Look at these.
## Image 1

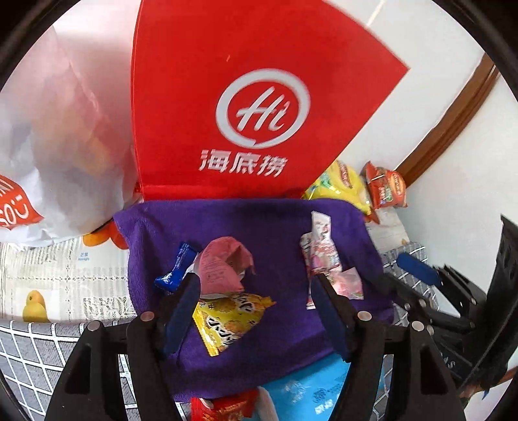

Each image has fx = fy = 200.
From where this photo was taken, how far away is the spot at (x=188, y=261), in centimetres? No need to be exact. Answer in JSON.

{"answer_cm": 20}

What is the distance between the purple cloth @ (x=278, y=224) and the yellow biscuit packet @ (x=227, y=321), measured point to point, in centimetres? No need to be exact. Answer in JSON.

{"answer_cm": 16}

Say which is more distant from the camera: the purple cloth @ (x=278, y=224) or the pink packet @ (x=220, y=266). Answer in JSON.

{"answer": "purple cloth"}

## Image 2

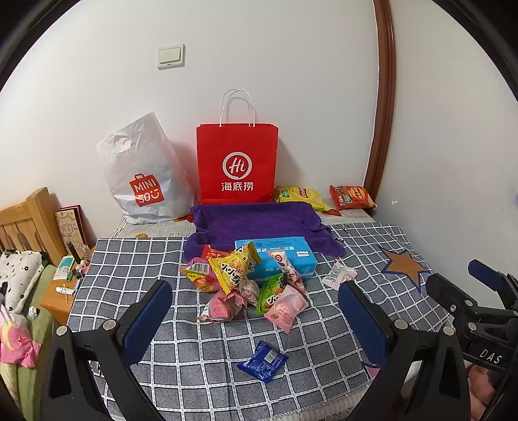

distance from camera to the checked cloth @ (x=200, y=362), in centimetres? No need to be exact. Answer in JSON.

{"answer_cm": 24}

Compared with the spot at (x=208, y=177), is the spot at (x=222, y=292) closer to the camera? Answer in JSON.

{"answer": true}

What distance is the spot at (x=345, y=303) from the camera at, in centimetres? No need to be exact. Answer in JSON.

{"answer_cm": 9}

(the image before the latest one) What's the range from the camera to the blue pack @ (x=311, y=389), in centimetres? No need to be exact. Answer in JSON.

{"answer_cm": 13}

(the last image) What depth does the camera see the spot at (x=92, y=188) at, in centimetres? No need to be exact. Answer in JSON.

{"answer_cm": 58}

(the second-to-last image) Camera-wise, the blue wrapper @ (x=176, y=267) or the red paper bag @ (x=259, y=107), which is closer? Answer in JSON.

{"answer": "red paper bag"}

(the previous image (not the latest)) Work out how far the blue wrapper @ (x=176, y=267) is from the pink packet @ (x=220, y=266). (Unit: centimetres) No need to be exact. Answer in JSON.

{"answer_cm": 6}

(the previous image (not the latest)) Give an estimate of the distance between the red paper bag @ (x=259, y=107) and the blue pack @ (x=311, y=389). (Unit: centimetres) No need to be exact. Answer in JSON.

{"answer_cm": 26}

